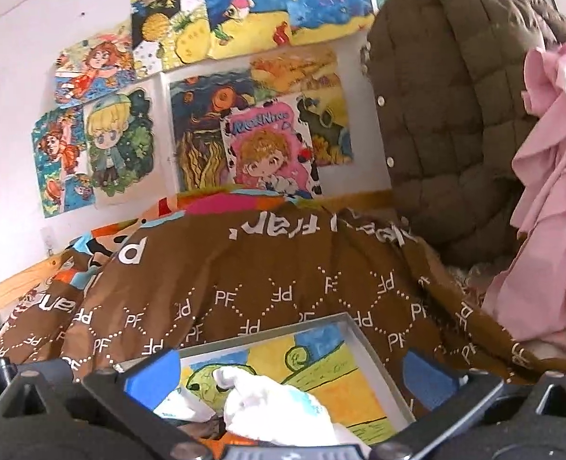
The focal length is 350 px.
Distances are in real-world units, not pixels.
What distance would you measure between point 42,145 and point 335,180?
106.8 centimetres

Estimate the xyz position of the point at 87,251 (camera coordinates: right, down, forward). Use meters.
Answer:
(-0.567, 0.051, 0.899)

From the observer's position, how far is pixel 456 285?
1.588ft

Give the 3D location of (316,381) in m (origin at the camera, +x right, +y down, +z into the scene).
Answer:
(0.044, 0.199, 0.430)

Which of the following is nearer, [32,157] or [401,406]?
[401,406]

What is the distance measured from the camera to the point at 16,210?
1100mm

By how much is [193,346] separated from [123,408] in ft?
1.601

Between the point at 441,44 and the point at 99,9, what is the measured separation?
1138 millimetres

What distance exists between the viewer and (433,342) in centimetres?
43.2

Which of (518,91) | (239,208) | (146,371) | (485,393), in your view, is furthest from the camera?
(239,208)

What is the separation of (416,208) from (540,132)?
329 mm

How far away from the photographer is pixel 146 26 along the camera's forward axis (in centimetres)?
97.4

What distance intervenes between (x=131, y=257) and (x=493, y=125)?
72.1 cm

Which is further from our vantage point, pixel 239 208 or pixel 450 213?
pixel 239 208

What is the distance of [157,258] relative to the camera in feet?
2.119

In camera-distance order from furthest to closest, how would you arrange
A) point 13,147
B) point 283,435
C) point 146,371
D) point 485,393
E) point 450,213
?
point 13,147 > point 450,213 > point 283,435 > point 146,371 > point 485,393

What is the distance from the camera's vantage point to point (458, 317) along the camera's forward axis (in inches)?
15.76

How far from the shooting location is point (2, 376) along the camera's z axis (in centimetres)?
12.4

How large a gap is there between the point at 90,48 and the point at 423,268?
1.247 m

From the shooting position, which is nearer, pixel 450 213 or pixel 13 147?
pixel 450 213

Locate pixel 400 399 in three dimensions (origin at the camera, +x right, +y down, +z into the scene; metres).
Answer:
(0.131, 0.187, 0.342)

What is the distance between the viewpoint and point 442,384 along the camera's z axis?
0.293 ft

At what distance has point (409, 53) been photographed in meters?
0.635
